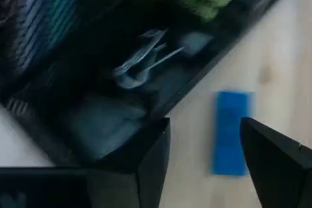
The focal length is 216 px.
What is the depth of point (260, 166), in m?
0.084
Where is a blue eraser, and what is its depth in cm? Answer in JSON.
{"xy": [231, 131], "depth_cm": 12.6}
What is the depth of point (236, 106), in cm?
13.1
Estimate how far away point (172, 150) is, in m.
0.125
